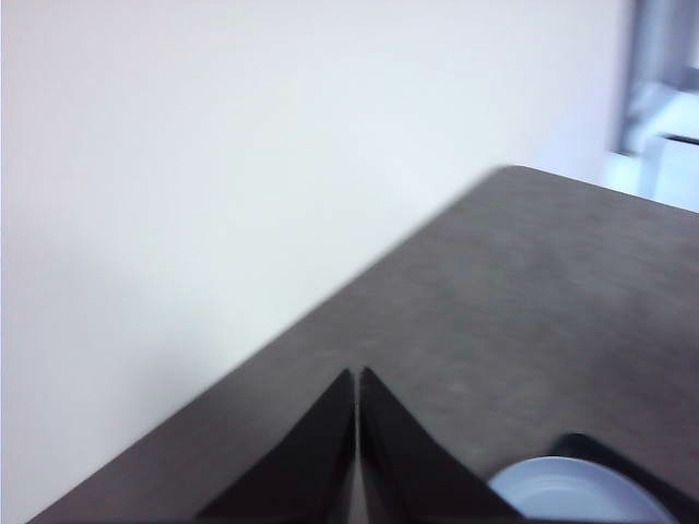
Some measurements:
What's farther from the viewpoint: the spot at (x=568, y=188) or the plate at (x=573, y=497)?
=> the spot at (x=568, y=188)
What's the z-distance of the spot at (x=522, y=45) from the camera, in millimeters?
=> approximately 1009 millimeters
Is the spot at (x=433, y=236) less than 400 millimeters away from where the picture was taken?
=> no
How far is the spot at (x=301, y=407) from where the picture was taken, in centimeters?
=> approximately 68.4 centimeters
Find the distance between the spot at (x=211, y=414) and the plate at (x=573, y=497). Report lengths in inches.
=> approximately 18.4 inches
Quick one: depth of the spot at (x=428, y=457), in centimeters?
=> approximately 8.0 centimeters
